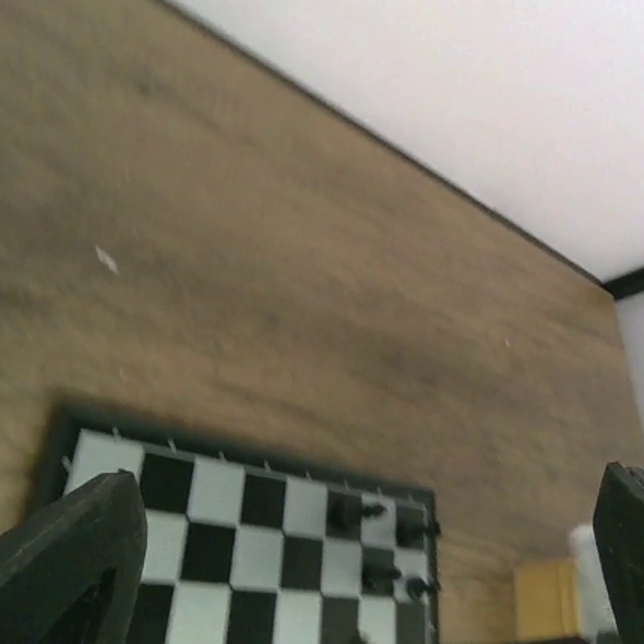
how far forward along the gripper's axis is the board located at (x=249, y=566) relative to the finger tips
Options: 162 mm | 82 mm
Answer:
162 mm
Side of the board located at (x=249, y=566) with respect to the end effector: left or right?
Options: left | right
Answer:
left
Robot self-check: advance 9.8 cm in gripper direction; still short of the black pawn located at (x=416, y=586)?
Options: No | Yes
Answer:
Yes
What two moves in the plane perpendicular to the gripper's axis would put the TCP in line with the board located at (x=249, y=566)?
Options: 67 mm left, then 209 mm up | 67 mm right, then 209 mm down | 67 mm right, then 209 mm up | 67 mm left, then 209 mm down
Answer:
67 mm left, then 209 mm down
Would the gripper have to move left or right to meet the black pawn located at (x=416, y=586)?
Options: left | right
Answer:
right
